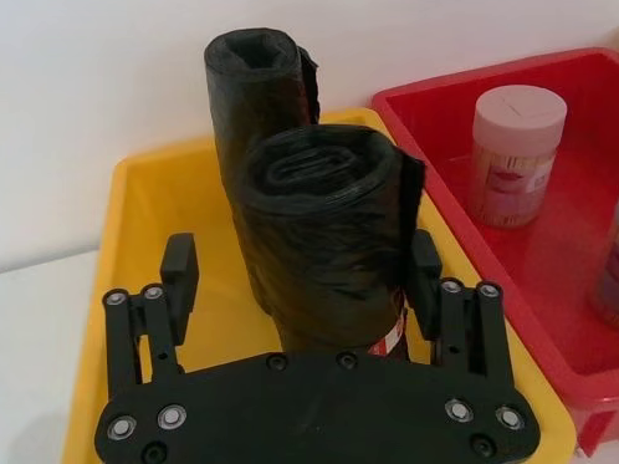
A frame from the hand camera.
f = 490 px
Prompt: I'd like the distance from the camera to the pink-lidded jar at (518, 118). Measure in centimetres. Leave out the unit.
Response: 29.2

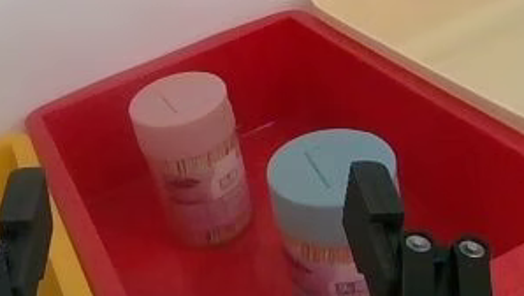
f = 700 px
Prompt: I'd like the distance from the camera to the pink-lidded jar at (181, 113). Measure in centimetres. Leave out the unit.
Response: 34.5

